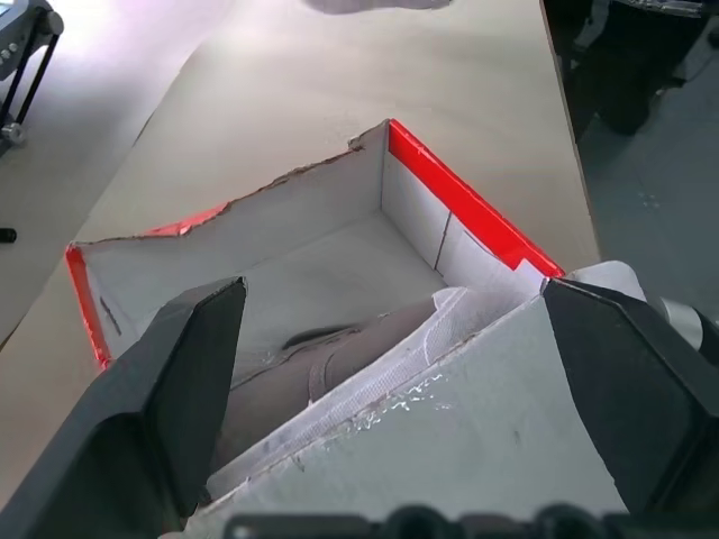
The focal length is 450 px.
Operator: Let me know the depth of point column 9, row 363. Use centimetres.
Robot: 25.4 cm
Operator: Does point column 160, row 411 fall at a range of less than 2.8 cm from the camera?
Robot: No
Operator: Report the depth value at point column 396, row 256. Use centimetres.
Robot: 30.4 cm
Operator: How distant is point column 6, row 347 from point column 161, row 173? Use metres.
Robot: 0.162 m
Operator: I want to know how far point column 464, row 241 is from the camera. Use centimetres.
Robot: 25.4 cm
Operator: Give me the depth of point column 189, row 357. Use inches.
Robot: 2.8 in
